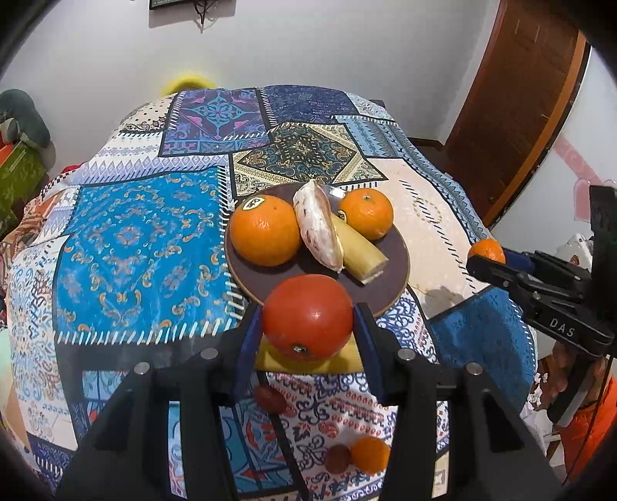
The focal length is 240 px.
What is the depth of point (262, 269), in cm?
21.6
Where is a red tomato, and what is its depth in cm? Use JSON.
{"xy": [307, 310], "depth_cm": 10.7}
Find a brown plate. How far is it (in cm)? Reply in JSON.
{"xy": [258, 280], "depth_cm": 20.5}
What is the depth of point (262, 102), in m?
0.457
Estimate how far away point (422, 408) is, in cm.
5.0
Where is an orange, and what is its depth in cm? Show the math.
Pixel: (264, 232)
Endpoints: (254, 196), (273, 266)
Apparent span = √((273 - 254)² + (266 - 196)²) = 73 px
Real span ≈ 6.3 cm
Depth = focal length · real span / apparent span = 240 · 6.3 / 73 = 20.7 cm
